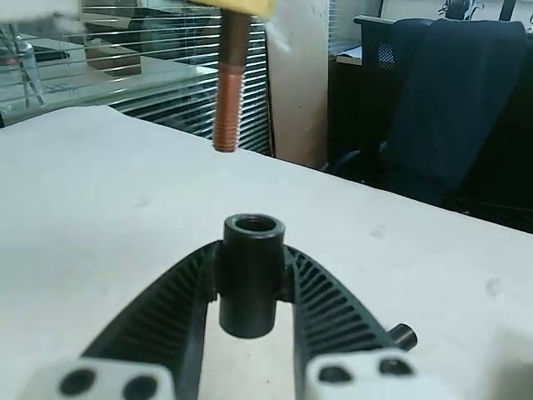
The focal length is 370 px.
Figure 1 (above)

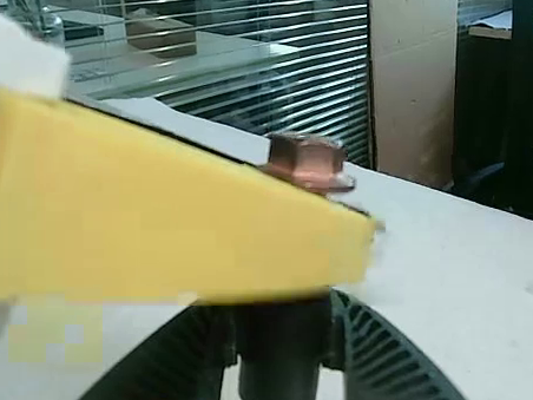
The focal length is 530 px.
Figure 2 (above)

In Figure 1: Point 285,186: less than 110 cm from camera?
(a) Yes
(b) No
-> a
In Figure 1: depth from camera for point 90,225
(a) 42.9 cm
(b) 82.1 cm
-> a
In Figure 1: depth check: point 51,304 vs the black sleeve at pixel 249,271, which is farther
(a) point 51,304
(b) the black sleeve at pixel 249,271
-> a
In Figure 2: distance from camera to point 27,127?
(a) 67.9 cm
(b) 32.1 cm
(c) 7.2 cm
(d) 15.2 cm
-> c
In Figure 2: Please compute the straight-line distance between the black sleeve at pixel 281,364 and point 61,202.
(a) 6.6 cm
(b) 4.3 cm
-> a
